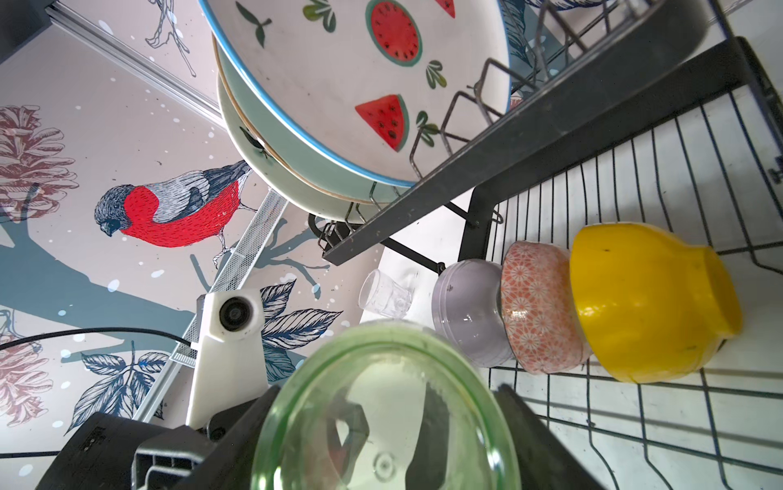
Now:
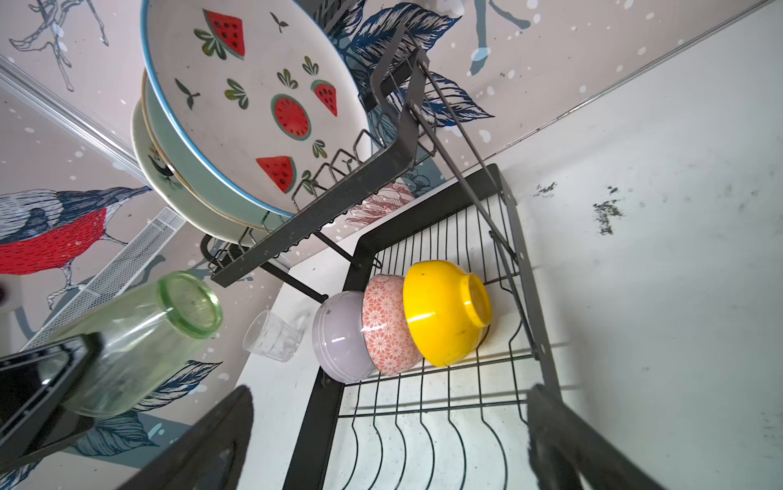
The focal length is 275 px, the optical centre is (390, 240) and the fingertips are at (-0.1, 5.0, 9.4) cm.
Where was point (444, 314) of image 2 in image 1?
[653, 317]
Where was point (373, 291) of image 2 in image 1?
[515, 269]
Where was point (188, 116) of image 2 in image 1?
[260, 58]
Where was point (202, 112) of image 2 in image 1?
[277, 49]
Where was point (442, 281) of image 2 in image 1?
[648, 263]
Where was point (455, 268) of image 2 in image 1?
[668, 239]
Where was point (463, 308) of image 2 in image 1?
[693, 309]
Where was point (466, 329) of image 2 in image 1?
[698, 343]
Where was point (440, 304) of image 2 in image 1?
[645, 300]
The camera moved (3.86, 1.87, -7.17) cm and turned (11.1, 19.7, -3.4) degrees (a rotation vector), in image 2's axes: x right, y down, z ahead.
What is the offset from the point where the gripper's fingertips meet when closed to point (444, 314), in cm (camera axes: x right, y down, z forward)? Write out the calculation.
Same point in image 1: (653, 317)
Lens distortion: small
With the camera's turn undone = (653, 317) rotated by (-11.1, -19.7, 3.4) degrees = (518, 366)
Parallax in x = 518 − 444 = 74 px
Pixels from centre = 518 − 390 = 128 px
Depth = (focal length × move right − pixels from centre × move ahead) / parallax = (275 × 3.86 − 128 × (-7.17)) / 74 = (1061.5 − (-917.76)) / 74 = 1979.26 / 74 = 26.7 cm
Right of the camera ≈ 5.3 cm
Down from the camera ≈ 6.7 cm
From the fingertips = (right, down, depth) − fingertips = (5.3, 6.7, 26.7) − (-0.1, 5.0, 9.4) = (5.4, 1.7, 17.3) cm
Between the fingers? no
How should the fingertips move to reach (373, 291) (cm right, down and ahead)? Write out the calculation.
Same point in image 1: (515, 269)
Lens distortion: small
With the camera's turn undone = (515, 269) rotated by (-11.1, -19.7, 3.4) degrees = (412, 324)
Parallax in x = 412 − 373 = 39 px
Pixels from centre = 412 − 390 = 22 px
Depth = (focal length × move right − pixels from centre × move ahead) / parallax = (275 × 3.86 − 22 × (-7.17)) / 39 = (1061.5 − (-157.74)) / 39 = 1219.24 / 39 = 31.3 cm
Right of the camera ≈ -1.9 cm
Down from the camera ≈ 5.4 cm
From the fingertips = (right, down, depth) − fingertips = (-1.9, 5.4, 31.3) − (-0.1, 5.0, 9.4) = (-1.8, 0.4, 21.9) cm
Between the fingers? no
